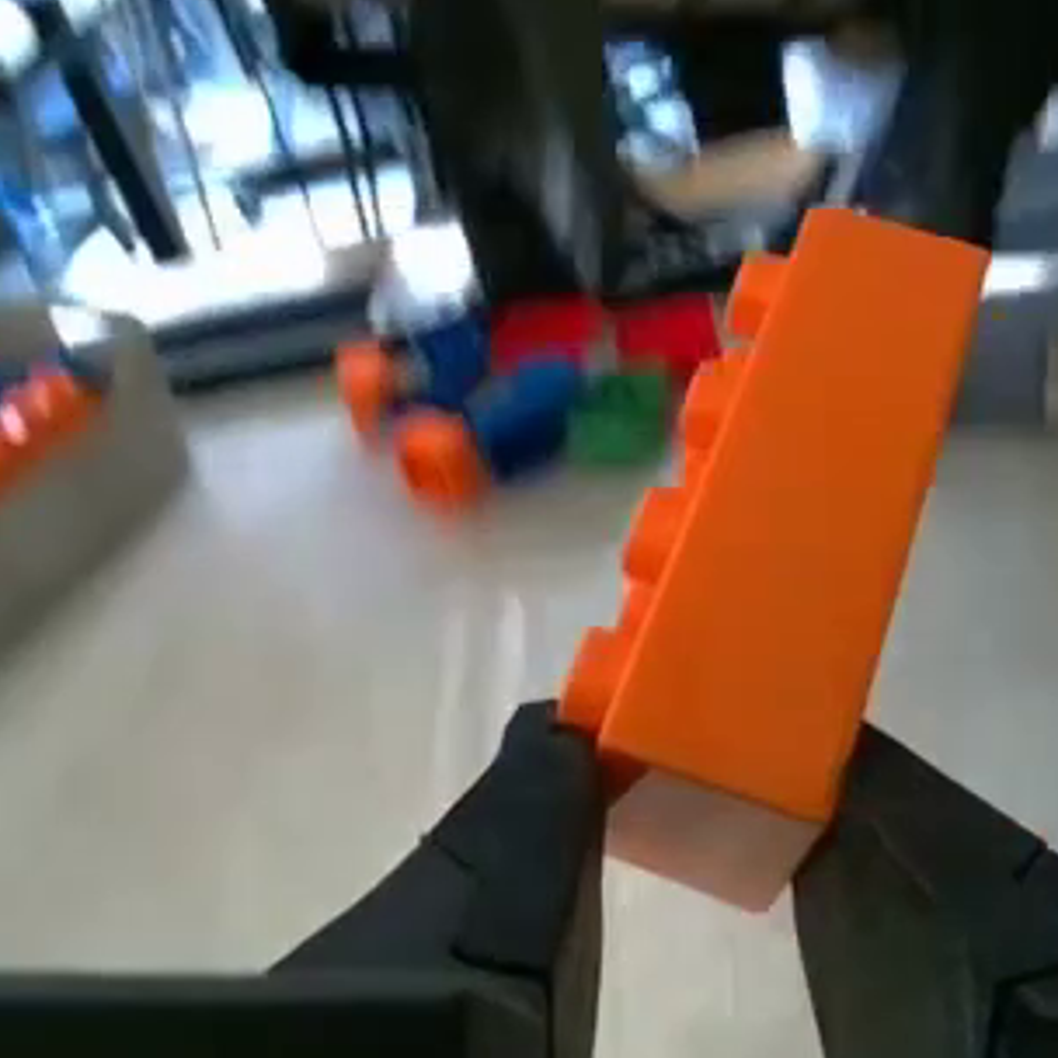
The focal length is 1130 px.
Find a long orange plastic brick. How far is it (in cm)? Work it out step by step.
Location: (722, 683)
Endpoints: (688, 472), (911, 539)
Span in the image = √((911 - 688)² + (539 - 472)²) = 233 px
Real span ≈ 1.9 cm
Depth = focal length × real span / span in the image = 1130 × 1.9 / 233 = 9.2 cm
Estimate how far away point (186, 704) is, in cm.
44.1
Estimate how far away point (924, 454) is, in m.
0.097
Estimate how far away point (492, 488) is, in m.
0.492
